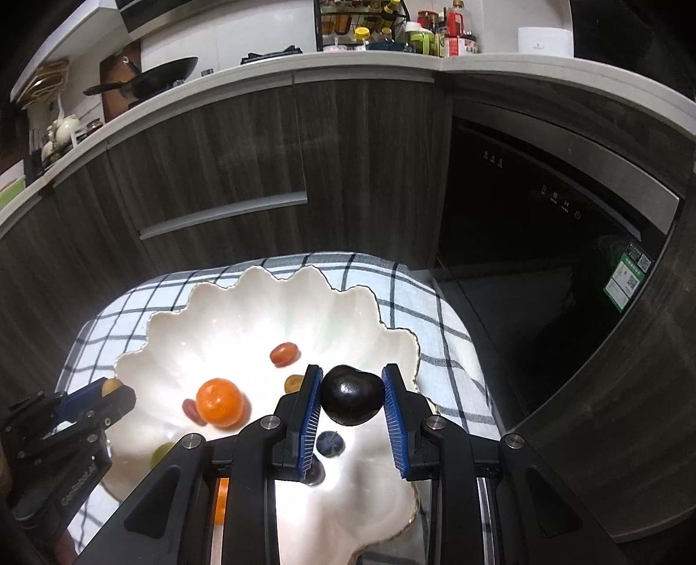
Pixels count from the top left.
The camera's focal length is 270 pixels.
The front-to-back separation from the dark plum at pixel (x=353, y=394) back to the dishwasher at pixel (x=544, y=217) is 0.246 m.
The estimated depth of the orange mandarin at pixel (x=219, y=400) from the camera is 0.191 m.
From the lens, the white scalloped bowl at pixel (x=244, y=304) is about 0.266 m away.
Comparing how far the blueberry at pixel (x=329, y=443) and the red grape tomato at pixel (x=284, y=353) are from the camera, the farther is the red grape tomato.
